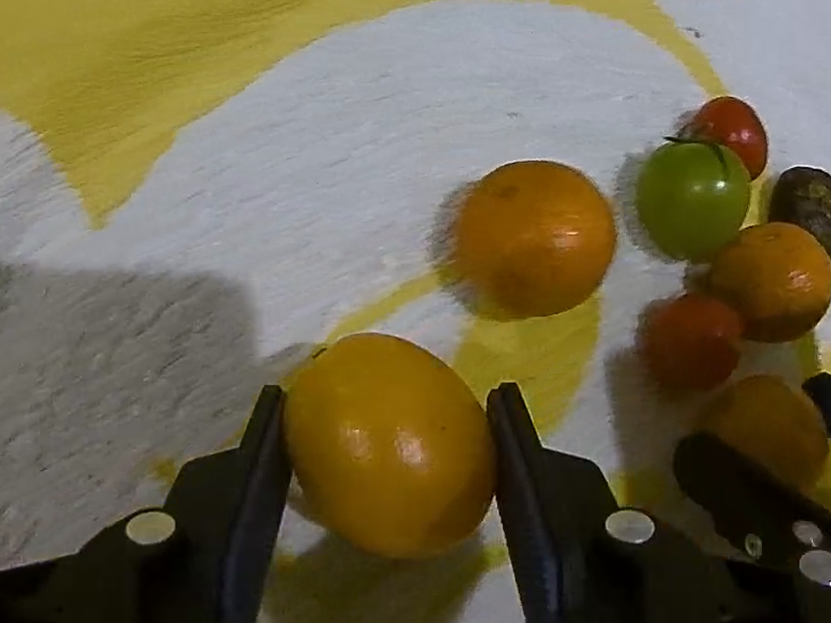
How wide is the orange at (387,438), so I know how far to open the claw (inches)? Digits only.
1.3
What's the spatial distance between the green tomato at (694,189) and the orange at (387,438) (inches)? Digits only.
4.5
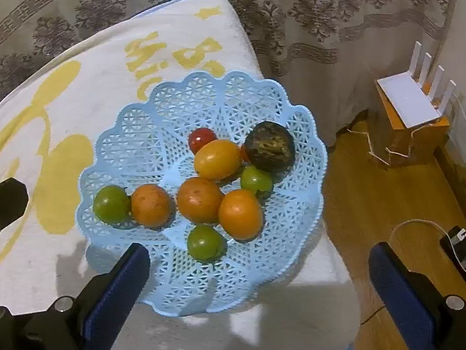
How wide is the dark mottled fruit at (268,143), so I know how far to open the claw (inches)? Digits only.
1.5
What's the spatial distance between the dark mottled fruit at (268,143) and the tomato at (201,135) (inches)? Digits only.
3.1
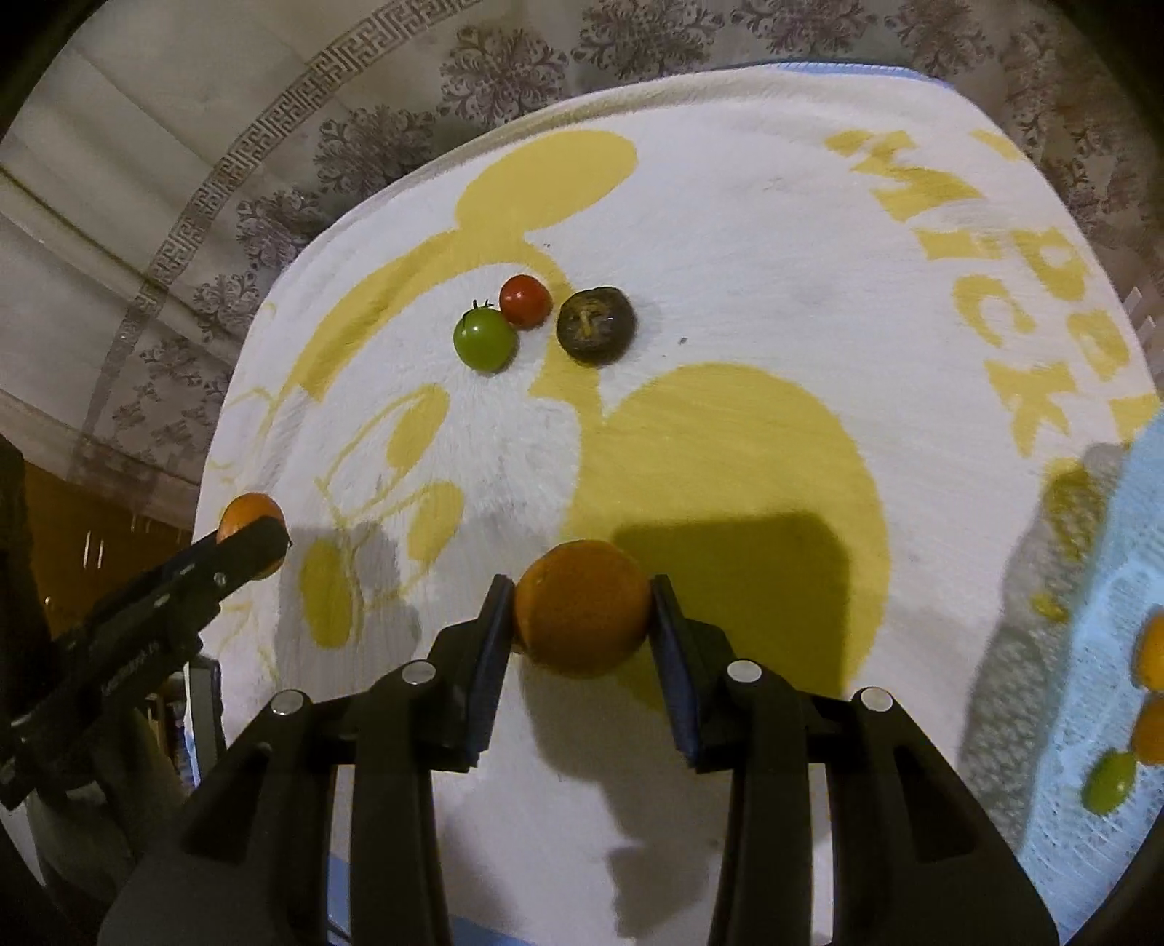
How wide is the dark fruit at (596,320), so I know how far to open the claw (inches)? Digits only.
1.5
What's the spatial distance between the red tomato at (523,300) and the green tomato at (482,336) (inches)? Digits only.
1.1
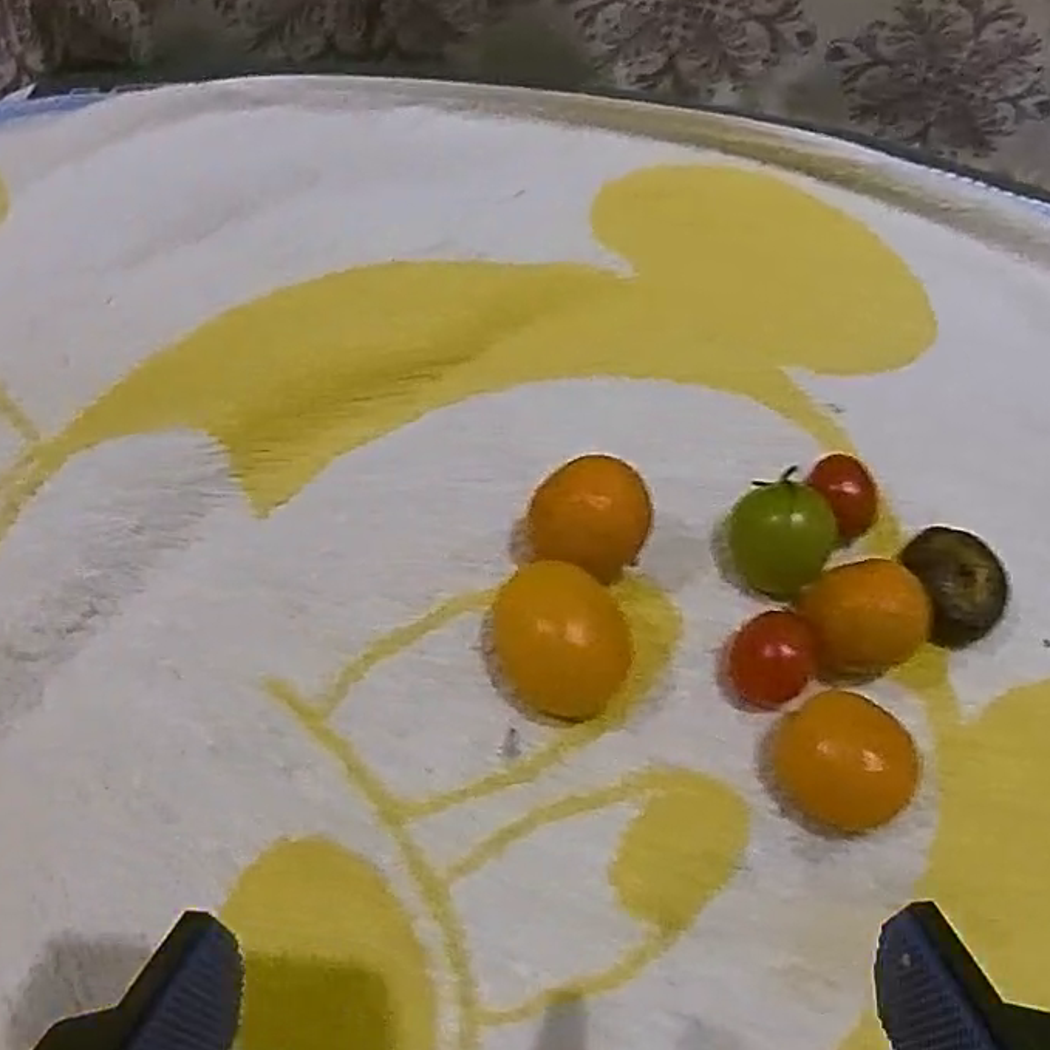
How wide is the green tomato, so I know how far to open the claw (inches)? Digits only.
1.4
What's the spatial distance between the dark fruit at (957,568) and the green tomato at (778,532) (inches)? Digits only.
2.5
